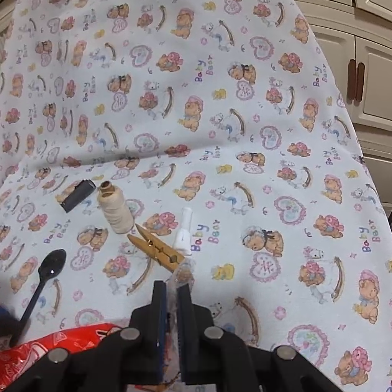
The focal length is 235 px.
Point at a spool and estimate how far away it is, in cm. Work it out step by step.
Position in the image: (114, 213)
Edge pixels: (103, 213), (126, 203)
Size in pixels = √((126 − 103)² + (213 − 203)²) = 25 px
Physical size ≈ 2.3 cm
Depth = focal length × physical size ÷ size in pixels = 235 × 2.3 ÷ 25 = 21.6 cm
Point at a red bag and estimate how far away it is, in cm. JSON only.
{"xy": [19, 356], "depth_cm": 13.6}
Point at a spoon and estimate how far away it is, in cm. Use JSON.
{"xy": [45, 279], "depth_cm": 20.5}
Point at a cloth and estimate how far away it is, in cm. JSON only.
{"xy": [287, 160], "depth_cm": 25.7}
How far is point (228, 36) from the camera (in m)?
0.222
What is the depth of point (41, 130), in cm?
36.2
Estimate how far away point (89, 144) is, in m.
0.306
